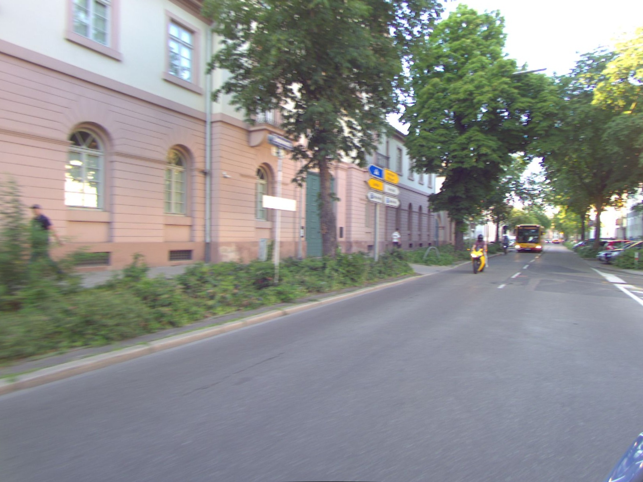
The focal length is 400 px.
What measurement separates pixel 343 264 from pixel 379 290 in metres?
1.37

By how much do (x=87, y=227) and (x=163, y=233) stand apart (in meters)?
2.59

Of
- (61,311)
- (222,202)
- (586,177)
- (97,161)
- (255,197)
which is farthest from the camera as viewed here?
(586,177)

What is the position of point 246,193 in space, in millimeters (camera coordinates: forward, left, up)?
(16262, 3022, 1841)

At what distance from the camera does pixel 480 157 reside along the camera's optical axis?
22.9 m

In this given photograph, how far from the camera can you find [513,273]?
16377mm

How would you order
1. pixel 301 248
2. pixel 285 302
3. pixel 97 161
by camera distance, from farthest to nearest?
pixel 301 248 > pixel 97 161 > pixel 285 302

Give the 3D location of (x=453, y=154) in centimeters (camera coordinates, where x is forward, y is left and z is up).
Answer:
(2658, -888, 564)

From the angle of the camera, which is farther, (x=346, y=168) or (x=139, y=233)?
(x=346, y=168)

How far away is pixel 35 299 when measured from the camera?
6003 mm

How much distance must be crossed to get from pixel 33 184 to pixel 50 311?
6.34 meters

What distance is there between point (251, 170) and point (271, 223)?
261cm

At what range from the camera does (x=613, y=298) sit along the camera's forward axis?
31.6ft

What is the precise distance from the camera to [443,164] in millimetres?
24246

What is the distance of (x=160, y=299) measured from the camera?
6.58 meters

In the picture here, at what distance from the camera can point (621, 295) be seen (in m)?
10.2

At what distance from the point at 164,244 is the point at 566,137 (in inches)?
944

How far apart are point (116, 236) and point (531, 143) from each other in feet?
70.6

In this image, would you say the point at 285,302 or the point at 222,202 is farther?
the point at 222,202

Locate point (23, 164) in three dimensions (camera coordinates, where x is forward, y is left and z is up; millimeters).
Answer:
(10091, 7407, 1839)

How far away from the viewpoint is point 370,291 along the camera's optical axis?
10.9 metres

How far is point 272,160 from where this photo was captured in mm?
17680

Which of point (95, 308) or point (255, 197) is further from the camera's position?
point (255, 197)
